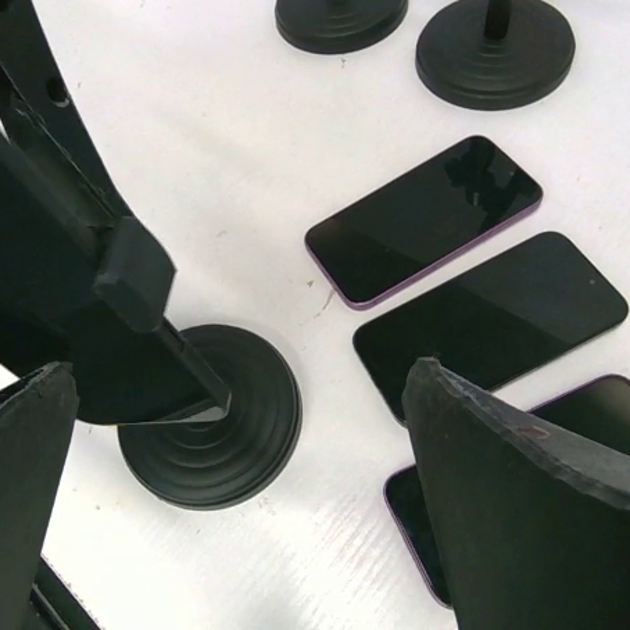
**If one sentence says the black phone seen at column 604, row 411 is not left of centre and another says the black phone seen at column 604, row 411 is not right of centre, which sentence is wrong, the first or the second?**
The second

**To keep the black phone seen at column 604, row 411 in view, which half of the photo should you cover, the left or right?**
Left

